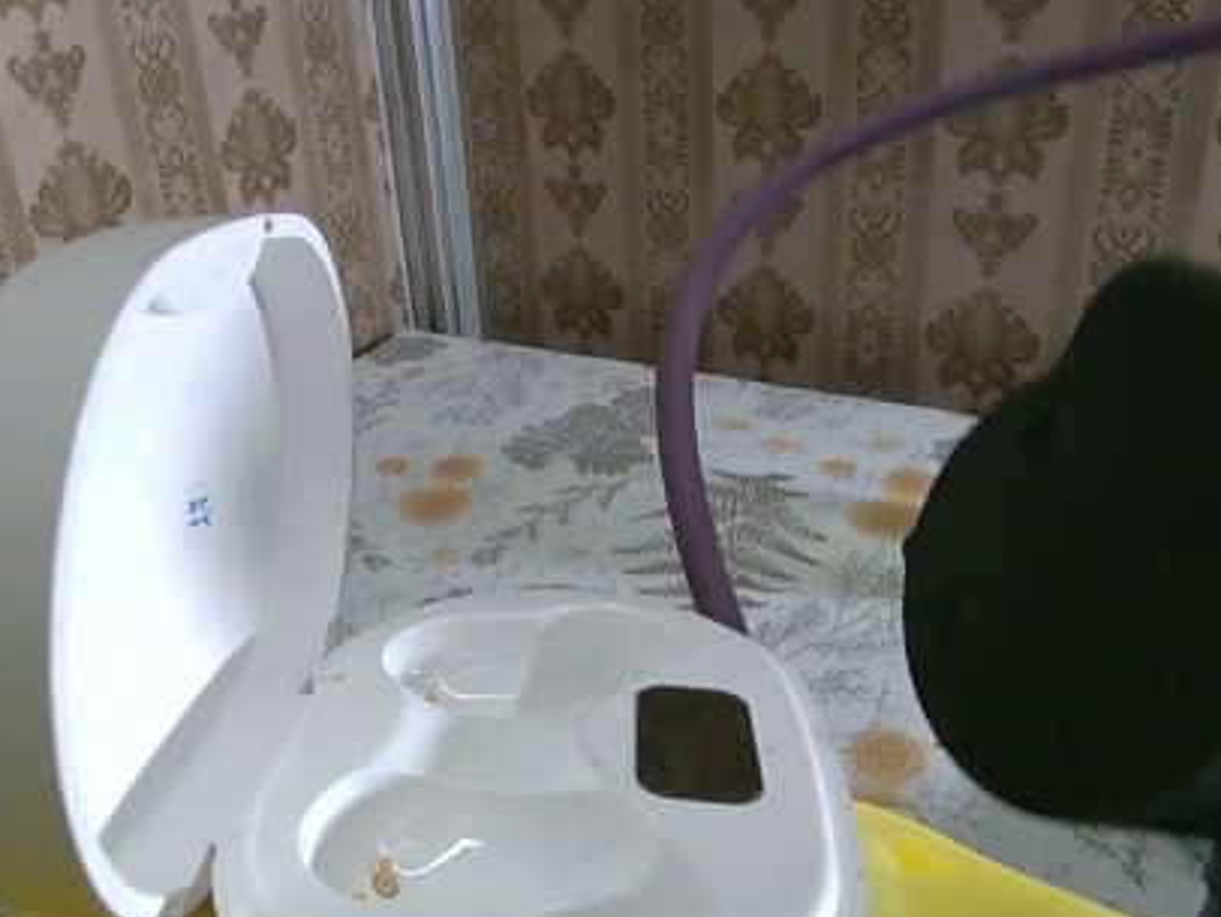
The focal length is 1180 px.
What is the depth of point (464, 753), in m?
0.079
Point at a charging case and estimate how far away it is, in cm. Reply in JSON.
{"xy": [524, 852], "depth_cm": 7.0}
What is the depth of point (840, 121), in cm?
70.9
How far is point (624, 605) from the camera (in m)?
0.101
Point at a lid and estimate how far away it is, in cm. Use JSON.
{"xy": [136, 452], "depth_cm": 7.9}
